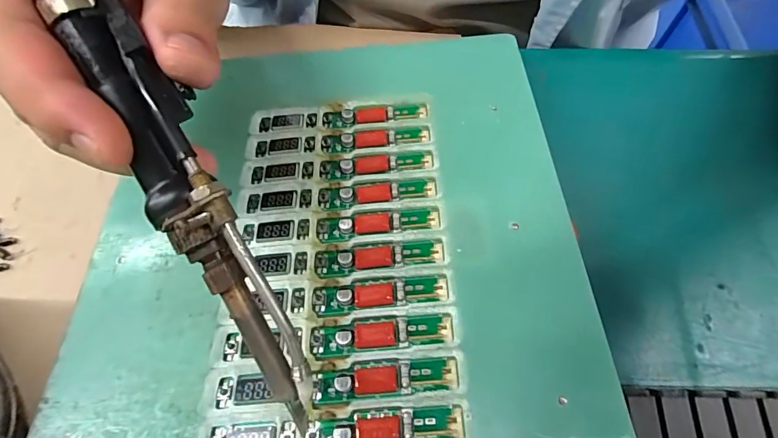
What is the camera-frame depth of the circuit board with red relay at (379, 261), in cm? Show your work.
Edges: (313, 267), (444, 248)
Physical size across the line of sight ≈ 5.9 cm
Size in the image = √((444 − 313)² + (267 − 248)²) = 132 px
Focal length ≈ 420 px
Distance = focal length × physical size ÷ size in the image = 420 × 5.9 ÷ 132 = 18.8 cm
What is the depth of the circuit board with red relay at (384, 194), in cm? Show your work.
Edges: (318, 200), (436, 185)
Physical size across the line of sight ≈ 5.8 cm
Size in the image = √((436 − 318)² + (200 − 185)²) = 119 px
Distance = focal length × physical size ÷ size in the image = 420 × 5.8 ÷ 119 = 20.5 cm
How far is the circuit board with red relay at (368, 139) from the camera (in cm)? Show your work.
Edges: (319, 145), (430, 133)
Physical size across the line of sight ≈ 5.9 cm
Size in the image = √((430 − 319)² + (145 − 133)²) = 112 px
Distance = focal length × physical size ÷ size in the image = 420 × 5.9 ÷ 112 = 22.1 cm
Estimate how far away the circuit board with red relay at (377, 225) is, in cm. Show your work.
Edges: (315, 232), (440, 215)
Physical size across the line of sight ≈ 5.9 cm
Size in the image = √((440 − 315)² + (232 − 215)²) = 126 px
Distance = focal length × physical size ÷ size in the image = 420 × 5.9 ÷ 126 = 19.7 cm
